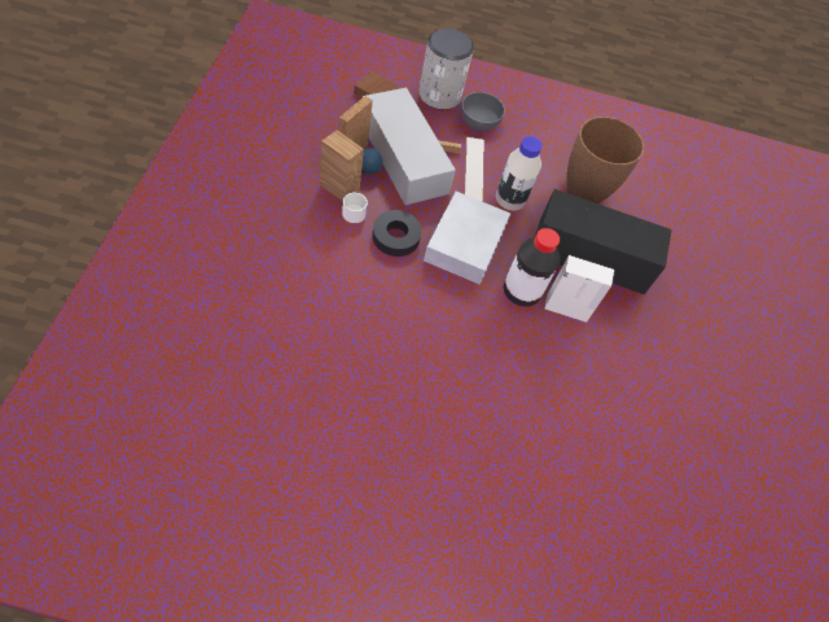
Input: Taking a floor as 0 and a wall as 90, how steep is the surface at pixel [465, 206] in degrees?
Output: 0
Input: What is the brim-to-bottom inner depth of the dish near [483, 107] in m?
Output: 0.023
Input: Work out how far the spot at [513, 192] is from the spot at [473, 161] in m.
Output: 0.110
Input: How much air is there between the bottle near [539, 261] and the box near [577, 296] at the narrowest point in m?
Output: 0.008
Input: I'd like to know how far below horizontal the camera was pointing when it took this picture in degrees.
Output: 58
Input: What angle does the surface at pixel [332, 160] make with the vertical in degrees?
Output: 0
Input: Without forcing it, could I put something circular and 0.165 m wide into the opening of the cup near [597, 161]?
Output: No.
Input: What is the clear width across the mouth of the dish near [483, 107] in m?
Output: 0.070
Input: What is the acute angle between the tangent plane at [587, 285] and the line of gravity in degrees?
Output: 1
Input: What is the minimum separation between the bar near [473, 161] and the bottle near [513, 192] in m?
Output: 0.022
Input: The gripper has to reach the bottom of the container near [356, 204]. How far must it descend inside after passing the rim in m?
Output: 0.026
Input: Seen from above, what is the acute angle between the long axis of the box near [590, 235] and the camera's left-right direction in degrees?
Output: 19
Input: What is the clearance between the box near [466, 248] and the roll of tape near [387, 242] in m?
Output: 0.017
